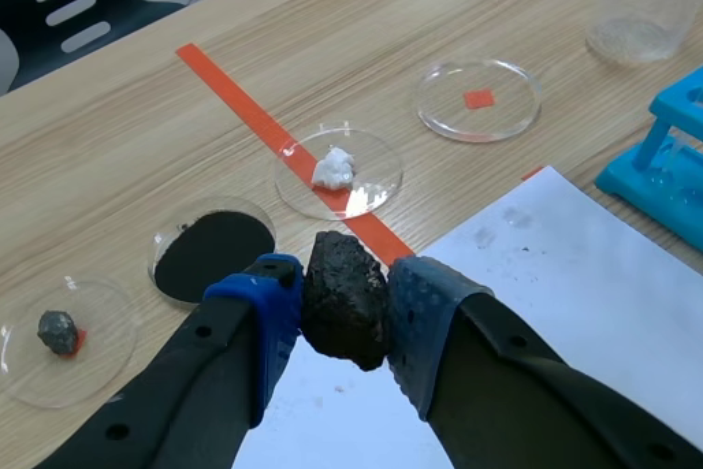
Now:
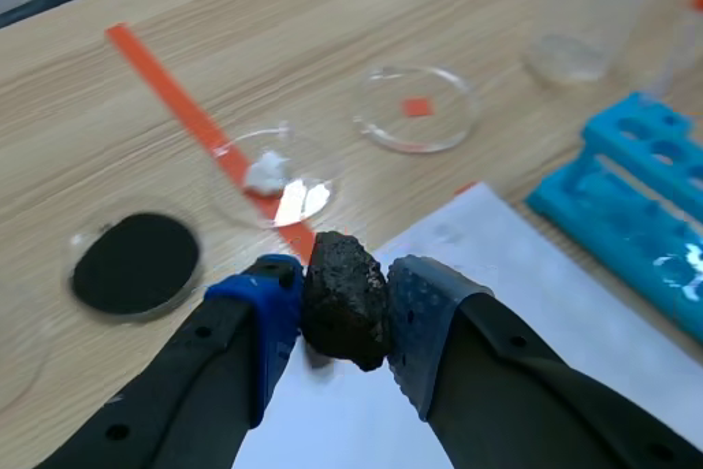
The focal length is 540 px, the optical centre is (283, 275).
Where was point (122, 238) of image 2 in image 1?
[198, 236]
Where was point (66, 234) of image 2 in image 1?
[149, 234]
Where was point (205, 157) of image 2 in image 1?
[275, 158]
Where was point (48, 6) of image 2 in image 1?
[121, 35]
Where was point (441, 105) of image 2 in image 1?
[503, 95]
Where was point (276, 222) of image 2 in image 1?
[346, 213]
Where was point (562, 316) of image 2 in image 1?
[640, 293]
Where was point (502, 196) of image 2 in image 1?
[572, 178]
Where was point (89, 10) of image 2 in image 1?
[162, 32]
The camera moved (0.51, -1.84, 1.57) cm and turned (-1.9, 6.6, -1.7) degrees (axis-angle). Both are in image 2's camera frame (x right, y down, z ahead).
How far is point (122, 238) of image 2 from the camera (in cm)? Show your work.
Match in image 1: (198, 236)
Lens distortion: small
Corrected for the turn = (198, 236) rotated by (1.9, -6.6, 1.7) degrees = (134, 213)
Shift in y = 213 - 238 = -25 px
Pixels from centre = 213 - 275 = -62 px
Depth = (focal length · move down - pixels from centre · move ahead) / shift = (540 · (-1.84) - (-62) · 1.57) / (-25) = (-993.6 - (-97.34)) / (-25) = -896.26 / (-25) = 35.9 cm
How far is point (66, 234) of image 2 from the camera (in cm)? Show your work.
Match in image 1: (149, 234)
Lens distortion: small
Corrected for the turn = (149, 234) rotated by (1.9, -6.6, 1.7) degrees = (82, 209)
Shift in y = 209 - 234 = -25 px
Pixels from centre = 209 - 275 = -66 px
Depth = (focal length · move down - pixels from centre · move ahead) / shift = (540 · (-1.84) - (-66) · 1.57) / (-25) = (-993.6 - (-103.62)) / (-25) = -889.98 / (-25) = 35.6 cm
